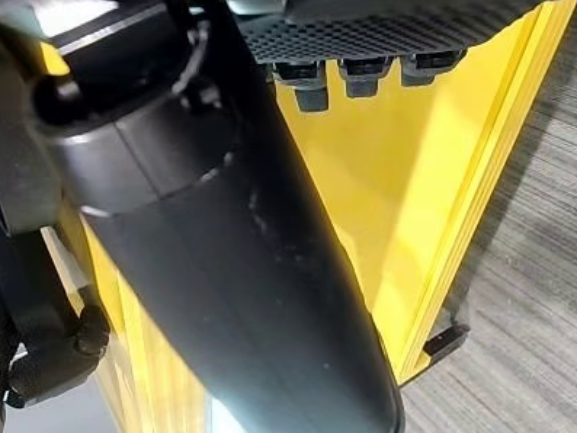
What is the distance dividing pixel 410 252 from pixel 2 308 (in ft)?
1.379

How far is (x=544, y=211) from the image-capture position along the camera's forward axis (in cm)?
65.3

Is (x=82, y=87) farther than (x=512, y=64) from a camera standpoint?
No

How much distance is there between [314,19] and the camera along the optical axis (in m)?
0.065

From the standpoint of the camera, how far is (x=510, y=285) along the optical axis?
73.4 centimetres

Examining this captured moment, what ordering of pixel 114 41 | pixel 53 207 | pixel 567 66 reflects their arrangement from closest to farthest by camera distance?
pixel 114 41, pixel 53 207, pixel 567 66

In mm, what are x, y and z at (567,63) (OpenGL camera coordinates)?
(380, 209, -575)

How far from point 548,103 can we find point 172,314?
688 mm

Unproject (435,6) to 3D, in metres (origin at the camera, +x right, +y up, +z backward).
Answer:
(0.022, 0.031, -0.064)

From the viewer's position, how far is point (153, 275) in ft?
0.212

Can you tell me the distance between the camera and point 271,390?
0.255 feet

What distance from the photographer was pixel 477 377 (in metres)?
0.848

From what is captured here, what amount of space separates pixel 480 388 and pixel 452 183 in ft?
1.934

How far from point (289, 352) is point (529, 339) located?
80.1 cm

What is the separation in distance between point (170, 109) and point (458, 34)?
0.054 m

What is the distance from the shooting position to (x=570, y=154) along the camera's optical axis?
1.977 ft

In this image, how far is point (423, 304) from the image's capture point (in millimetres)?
524

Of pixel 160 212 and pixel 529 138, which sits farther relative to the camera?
pixel 529 138

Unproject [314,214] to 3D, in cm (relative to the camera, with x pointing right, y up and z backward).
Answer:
(0.4, 0.0, -6.9)

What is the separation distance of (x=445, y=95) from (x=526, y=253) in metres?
0.395

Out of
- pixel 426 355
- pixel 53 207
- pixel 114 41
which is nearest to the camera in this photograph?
pixel 114 41

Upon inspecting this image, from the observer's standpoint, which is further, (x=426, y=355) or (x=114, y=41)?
(x=426, y=355)

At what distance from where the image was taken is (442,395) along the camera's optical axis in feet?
3.085
